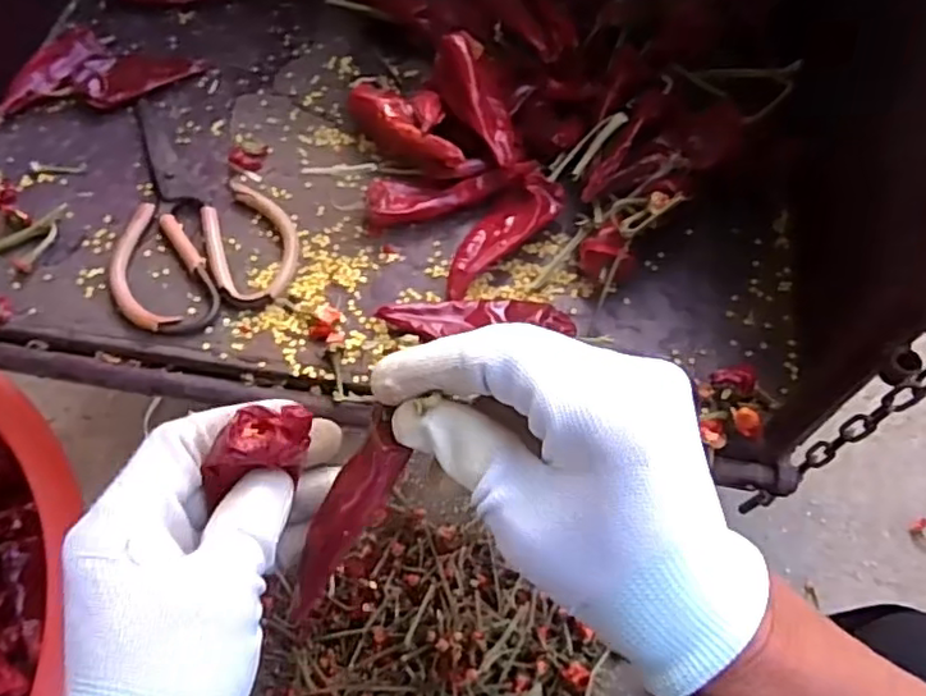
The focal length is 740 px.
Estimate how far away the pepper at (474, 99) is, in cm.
46.7
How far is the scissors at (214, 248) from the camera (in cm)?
46.7
